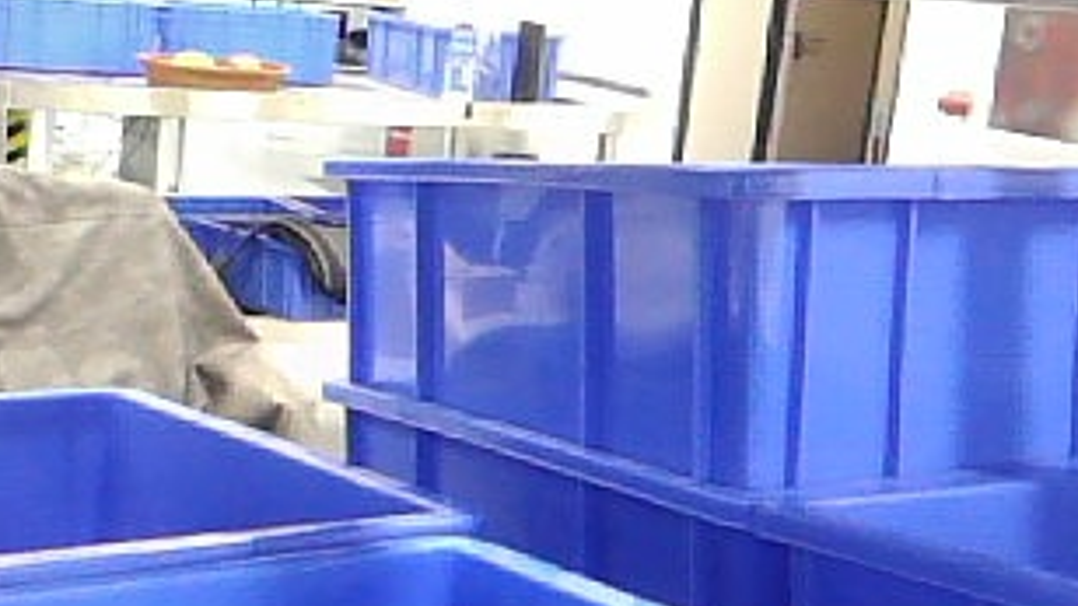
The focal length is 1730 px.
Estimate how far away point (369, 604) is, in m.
0.69
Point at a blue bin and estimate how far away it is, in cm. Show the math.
Pixel: (747, 327)
Edge pixels: (769, 489), (773, 170)
Apparent size = √((773 - 769)² + (489 - 170)²) = 319 px
Actual size ≈ 15.1 cm
Distance from the camera = focal length × actual size / apparent size = 1730 × 15.1 / 319 = 81.9 cm
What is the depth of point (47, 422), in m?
1.04
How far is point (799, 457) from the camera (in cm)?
83.2
